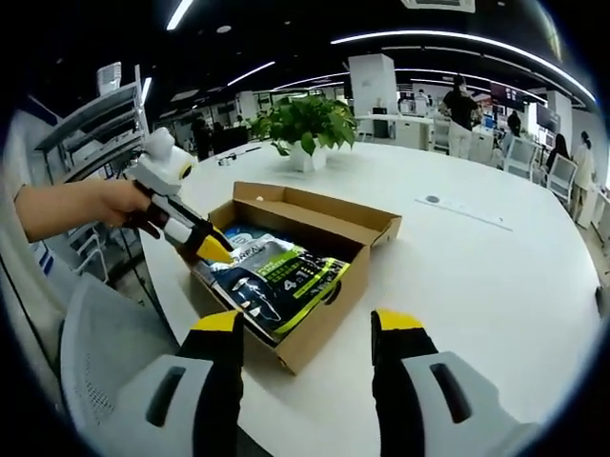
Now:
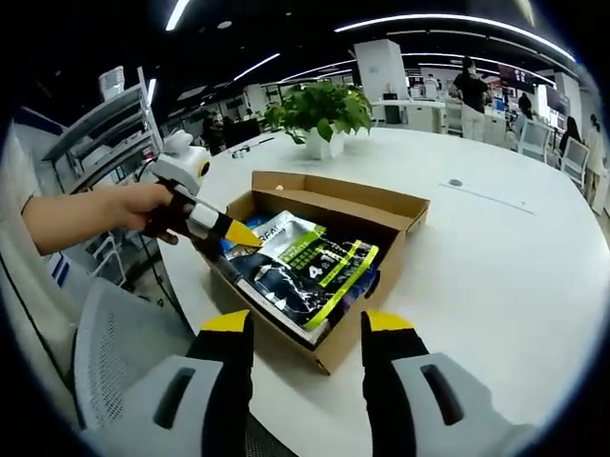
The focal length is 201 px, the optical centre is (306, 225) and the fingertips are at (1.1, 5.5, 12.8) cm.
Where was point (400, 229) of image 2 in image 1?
[366, 244]
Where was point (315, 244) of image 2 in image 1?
[291, 261]
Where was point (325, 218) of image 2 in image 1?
[299, 231]
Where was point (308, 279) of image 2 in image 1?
[282, 291]
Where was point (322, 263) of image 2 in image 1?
[297, 277]
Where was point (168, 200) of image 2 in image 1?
[145, 205]
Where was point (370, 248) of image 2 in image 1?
[342, 266]
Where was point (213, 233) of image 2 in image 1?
[192, 238]
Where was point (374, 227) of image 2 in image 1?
[342, 241]
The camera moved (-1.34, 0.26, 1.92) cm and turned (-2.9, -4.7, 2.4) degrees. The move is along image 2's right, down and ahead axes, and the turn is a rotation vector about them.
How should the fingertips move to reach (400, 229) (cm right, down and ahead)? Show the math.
Match in image 1: (366, 244)
Lens distortion: too large to triangulate
Depth ≈ 19.9 cm
Right of the camera ≈ 10.1 cm
Down from the camera ≈ 0.5 cm
From the fingertips = (right, down, depth) - fingertips = (10.1, 0.5, 19.9) - (1.1, 5.5, 12.8) = (9.0, -5.0, 7.1) cm
Is that point where the fingertips would close? no
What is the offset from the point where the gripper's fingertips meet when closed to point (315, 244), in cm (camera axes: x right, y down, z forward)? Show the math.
Match in image 1: (291, 261)
Lens distortion: small
Corrected for the turn = (291, 261) rotated by (2.9, 4.7, -2.4) degrees = (309, 251)
Shift in y = 251 - 244 = 7 px, too small to triangulate
Depth ≈ 24.0 cm
Right of the camera = (x - centre x) · depth / focal length = (315 - 306) · 24.0 / 201 = 1.1 cm
Down from the camera = (y - centre y) · depth / focal length = (244 - 225) · 24.0 / 201 = 2.3 cm
From the fingertips = (right, down, depth) - fingertips = (1.1, 2.3, 24.0) - (1.1, 5.5, 12.8) = (0.0, -3.2, 11.2) cm
Is that point where the fingertips would close? no
